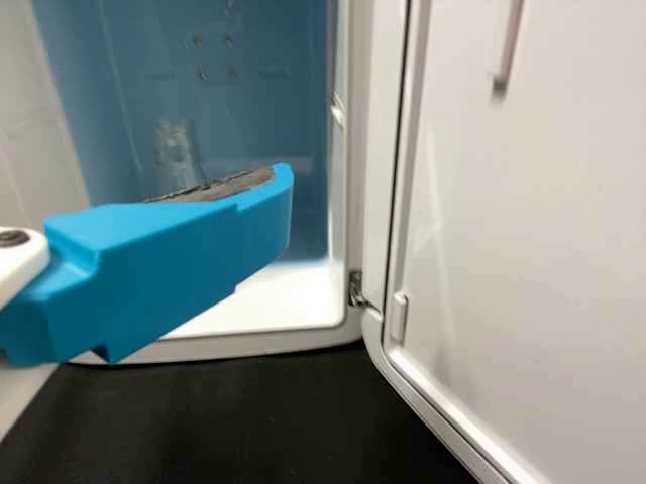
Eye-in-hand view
### Any idea how far the spot at column 461, row 454 is from the spot at column 366, row 124, in centimetres? Leave out the unit.
20.7

### Distance from the spot at column 432, row 248 to the spot at column 501, row 293, in centimetres? Leave out the unit.
5.1

### Of the spot at column 461, row 454 and the spot at column 251, row 384, which sits deeper in the scene?
spot at column 251, row 384

### Taking depth into account, what's the distance between the spot at column 251, row 384 and the spot at column 402, row 413, in centimetres? Leave out the unit.
11.3

